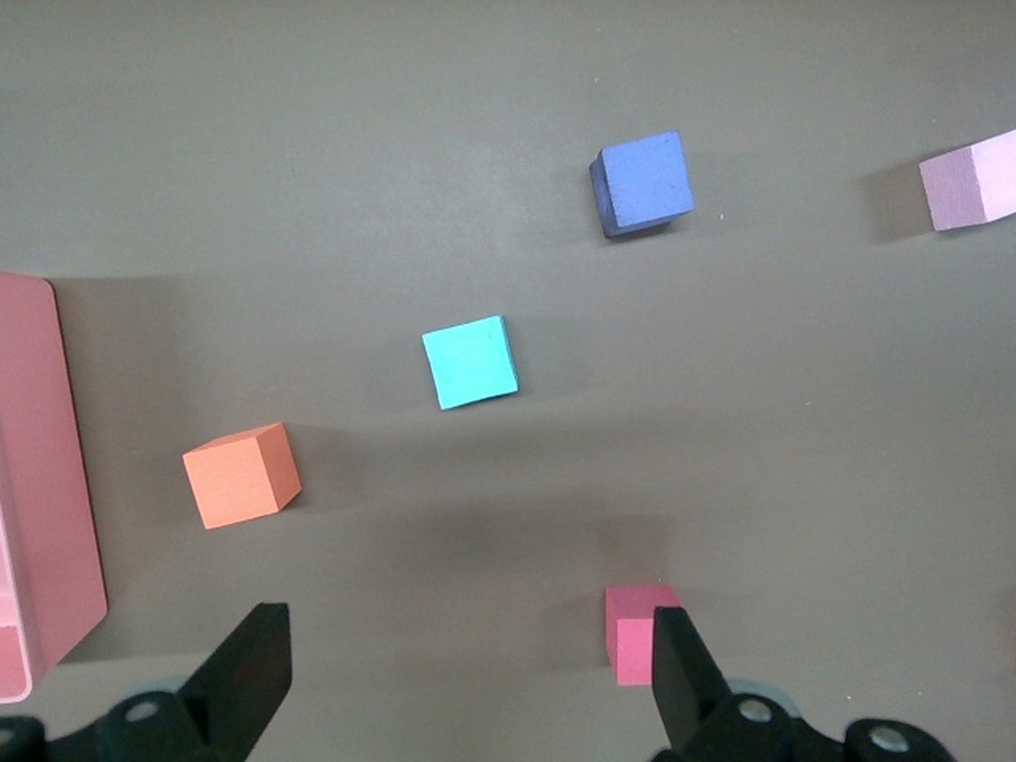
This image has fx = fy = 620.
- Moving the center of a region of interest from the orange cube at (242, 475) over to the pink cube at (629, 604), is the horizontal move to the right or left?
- Right
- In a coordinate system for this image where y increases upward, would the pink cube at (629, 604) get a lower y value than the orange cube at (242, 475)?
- Yes
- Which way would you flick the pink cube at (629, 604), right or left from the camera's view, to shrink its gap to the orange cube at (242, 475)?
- Left
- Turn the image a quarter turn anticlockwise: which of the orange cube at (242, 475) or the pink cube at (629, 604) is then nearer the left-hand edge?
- The orange cube
